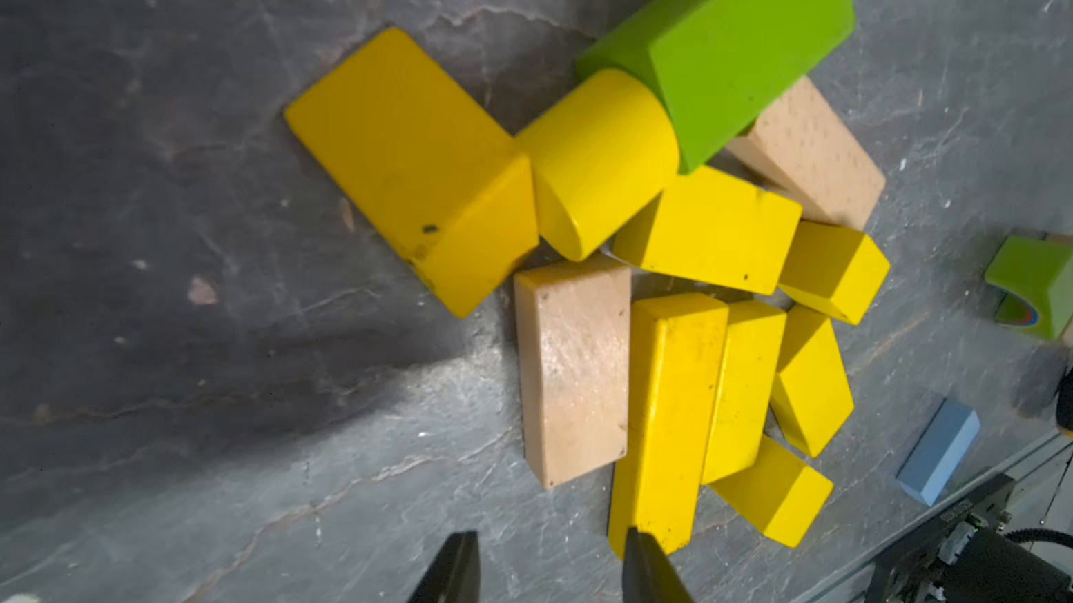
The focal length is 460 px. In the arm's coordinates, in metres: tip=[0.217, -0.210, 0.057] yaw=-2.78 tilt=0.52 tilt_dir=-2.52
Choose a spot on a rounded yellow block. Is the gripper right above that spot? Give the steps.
Rounded yellow block: at (603, 145)
Going straight down, the gripper lands at: (472, 443)
Error right in the picture: about 0.024 m
Error up in the picture: about 0.075 m
Picture right, in the arm's axes = (cos(yaw), sin(yaw)) = (cos(-2.78), sin(-2.78)) = (-0.935, -0.354)
Picture up, in the arm's axes = (-sin(yaw), cos(yaw)) = (0.354, -0.935)
Move = error right * picture right + error up * picture up = 0.024 * (-0.935, -0.354) + 0.075 * (0.354, -0.935) = (0.004, -0.079) m
Target = tip + move = (0.217, -0.210) + (0.004, -0.079) = (0.221, -0.289) m
Length of the move = sqrt(0.004^2 + (-0.079)^2) = 0.079 m
Lined up (within 0.02 m)? 0.079 >= 0.02, so no
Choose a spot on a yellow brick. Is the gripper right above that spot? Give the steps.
Yellow brick: at (409, 145)
Going straight down, the gripper lands at: (472, 443)
Error right in the picture: about -0.013 m
Error up in the picture: about 0.076 m
Picture right, in the arm's axes = (cos(yaw), sin(yaw)) = (cos(-2.78), sin(-2.78)) = (-0.935, -0.354)
Picture up, in the arm's axes = (-sin(yaw), cos(yaw)) = (0.354, -0.935)
Move = error right * picture right + error up * picture up = -0.013 * (-0.935, -0.354) + 0.076 * (0.354, -0.935) = (0.039, -0.066) m
Target = tip + move = (0.217, -0.210) + (0.039, -0.066) = (0.256, -0.276) m
Length of the move = sqrt(0.039^2 + (-0.066)^2) = 0.077 m
Lined up (within 0.02 m)? 0.077 >= 0.02, so no
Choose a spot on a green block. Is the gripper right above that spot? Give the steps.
Green block: at (755, 16)
Going straight down, the gripper lands at: (472, 443)
Error right in the picture: about 0.059 m
Error up in the picture: about 0.100 m
Picture right, in the arm's axes = (cos(yaw), sin(yaw)) = (cos(-2.78), sin(-2.78)) = (-0.935, -0.354)
Picture up, in the arm's axes = (-sin(yaw), cos(yaw)) = (0.354, -0.935)
Move = error right * picture right + error up * picture up = 0.059 * (-0.935, -0.354) + 0.100 * (0.354, -0.935) = (-0.020, -0.114) m
Target = tip + move = (0.217, -0.210) + (-0.020, -0.114) = (0.197, -0.324) m
Length of the move = sqrt((-0.020)^2 + (-0.114)^2) = 0.116 m
Lined up (within 0.02 m)? 0.116 >= 0.02, so no
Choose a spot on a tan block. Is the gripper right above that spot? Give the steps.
Tan block: at (800, 148)
Going straight down, the gripper lands at: (472, 443)
Error right in the picture: about 0.104 m
Error up in the picture: about 0.073 m
Picture right, in the arm's axes = (cos(yaw), sin(yaw)) = (cos(-2.78), sin(-2.78)) = (-0.935, -0.354)
Picture up, in the arm's axes = (-sin(yaw), cos(yaw)) = (0.354, -0.935)
Move = error right * picture right + error up * picture up = 0.104 * (-0.935, -0.354) + 0.073 * (0.354, -0.935) = (-0.071, -0.105) m
Target = tip + move = (0.217, -0.210) + (-0.071, -0.105) = (0.146, -0.315) m
Length of the move = sqrt((-0.071)^2 + (-0.105)^2) = 0.127 m
Lined up (within 0.02 m)? 0.127 >= 0.02, so no
